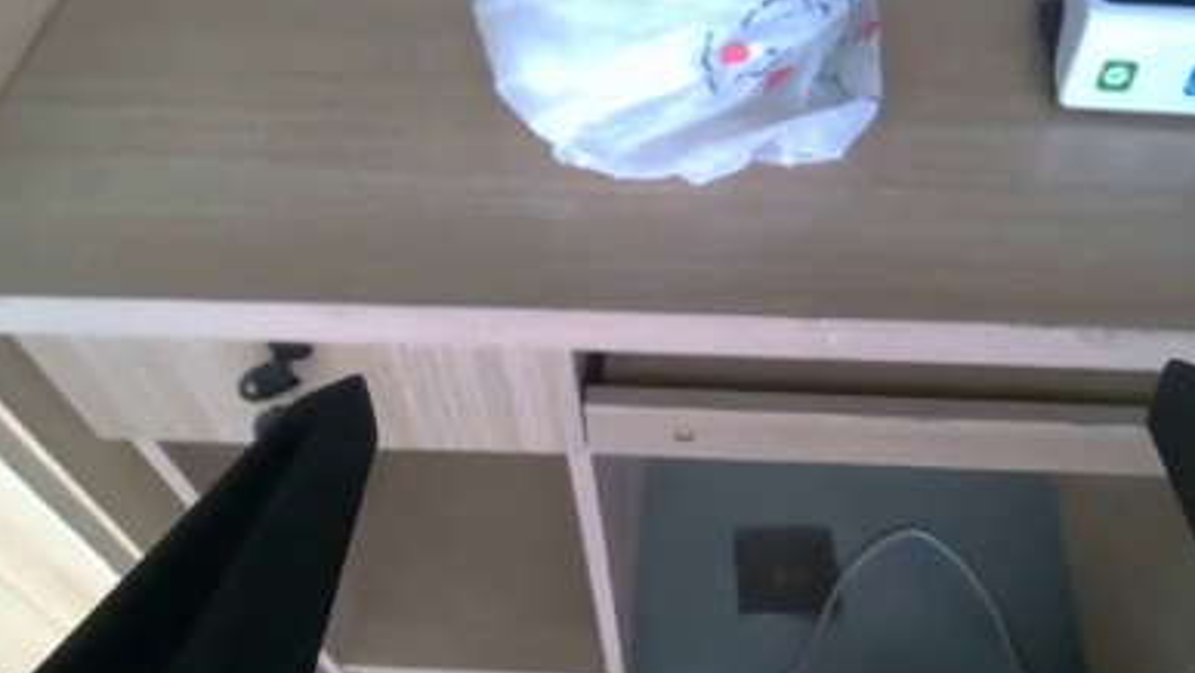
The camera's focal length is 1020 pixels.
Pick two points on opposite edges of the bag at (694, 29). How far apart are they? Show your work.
Physical size ≈ 21.5 cm
Endpoints: (480, 29), (878, 29)
Apparent size = 878 - 480 = 398 px
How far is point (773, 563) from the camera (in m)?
1.201
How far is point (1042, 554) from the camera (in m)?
1.201
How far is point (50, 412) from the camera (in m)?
0.597
